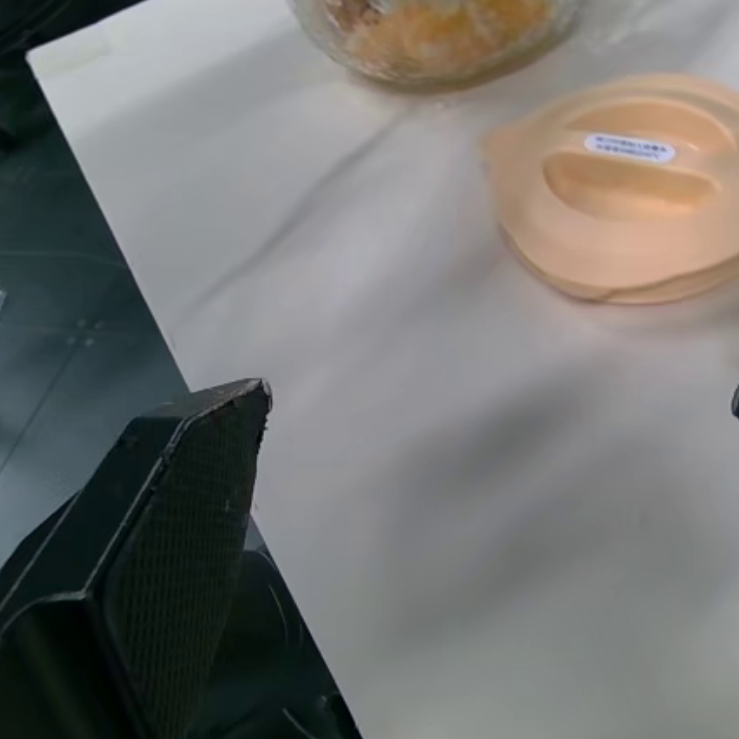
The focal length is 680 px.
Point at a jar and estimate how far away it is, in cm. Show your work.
Position in the image: (415, 26)
Endpoints: (297, 16), (571, 16)
Span in pixels = 571 - 297 = 274 px
Actual span ≈ 15.7 cm
Depth = focal length · actual span / span in pixels = 680 · 15.7 / 274 = 39.0 cm
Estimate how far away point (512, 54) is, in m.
0.389
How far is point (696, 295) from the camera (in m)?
0.276
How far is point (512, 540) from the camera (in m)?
0.231
